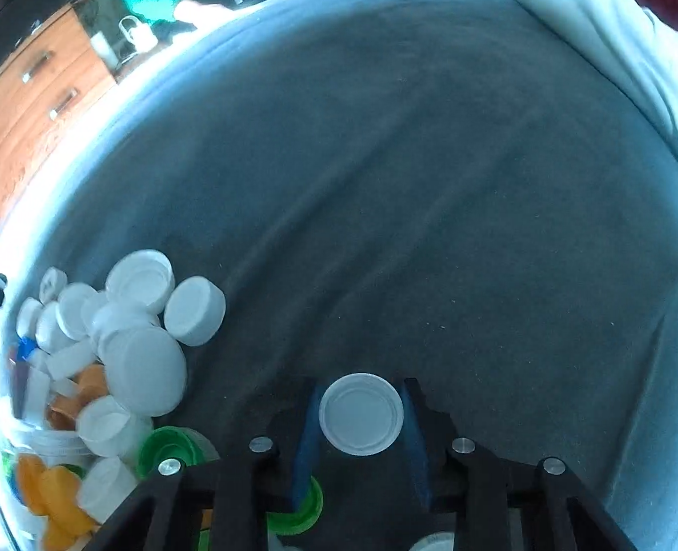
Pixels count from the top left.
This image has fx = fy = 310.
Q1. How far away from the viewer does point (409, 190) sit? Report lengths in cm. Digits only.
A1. 15.3

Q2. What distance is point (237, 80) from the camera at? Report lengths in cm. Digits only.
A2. 23.2

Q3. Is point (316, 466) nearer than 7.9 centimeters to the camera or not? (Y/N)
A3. N

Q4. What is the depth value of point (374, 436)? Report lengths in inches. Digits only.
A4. 3.9

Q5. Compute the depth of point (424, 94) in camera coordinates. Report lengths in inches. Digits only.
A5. 7.5

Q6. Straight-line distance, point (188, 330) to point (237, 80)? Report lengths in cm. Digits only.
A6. 23.4

